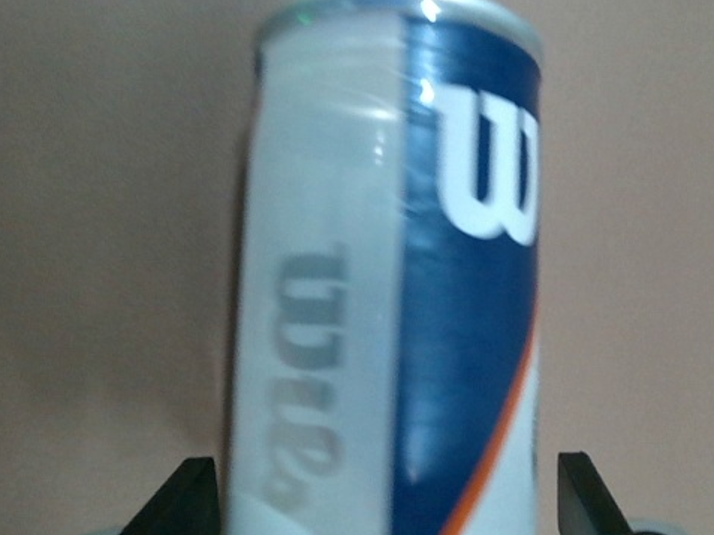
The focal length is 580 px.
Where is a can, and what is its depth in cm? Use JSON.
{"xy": [382, 483], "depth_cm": 10.9}
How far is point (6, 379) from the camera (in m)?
0.16
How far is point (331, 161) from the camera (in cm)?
11.7
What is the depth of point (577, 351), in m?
0.20
